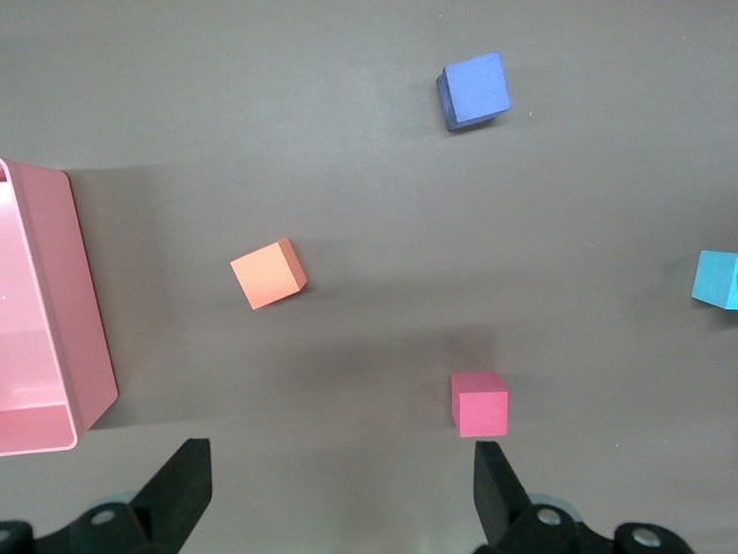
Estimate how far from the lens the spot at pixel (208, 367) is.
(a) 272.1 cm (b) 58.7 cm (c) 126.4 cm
b
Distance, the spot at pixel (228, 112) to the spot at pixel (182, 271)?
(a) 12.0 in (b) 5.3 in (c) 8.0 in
c
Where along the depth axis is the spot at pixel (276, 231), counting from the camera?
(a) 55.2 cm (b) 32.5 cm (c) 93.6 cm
a
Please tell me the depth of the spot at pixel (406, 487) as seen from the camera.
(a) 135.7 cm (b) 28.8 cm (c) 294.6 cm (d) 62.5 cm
d
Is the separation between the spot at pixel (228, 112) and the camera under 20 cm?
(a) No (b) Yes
a
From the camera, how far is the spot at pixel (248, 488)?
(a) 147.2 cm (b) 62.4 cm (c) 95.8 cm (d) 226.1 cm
b
